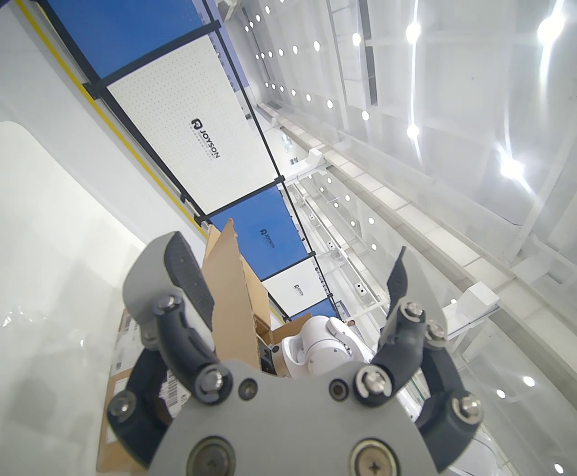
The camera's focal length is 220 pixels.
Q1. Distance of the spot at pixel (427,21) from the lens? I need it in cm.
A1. The depth is 356.9cm.

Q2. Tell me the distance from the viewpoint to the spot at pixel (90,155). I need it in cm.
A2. Close to 139.1cm.

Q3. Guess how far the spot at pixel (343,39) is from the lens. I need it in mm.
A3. The camera is 5113mm from the spot at pixel (343,39).

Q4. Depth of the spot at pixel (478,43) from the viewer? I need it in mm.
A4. It's about 3118mm away.

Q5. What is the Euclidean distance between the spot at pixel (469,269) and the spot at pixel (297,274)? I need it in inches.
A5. The distance is about 149.9in.

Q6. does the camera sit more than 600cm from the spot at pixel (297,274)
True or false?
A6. False.

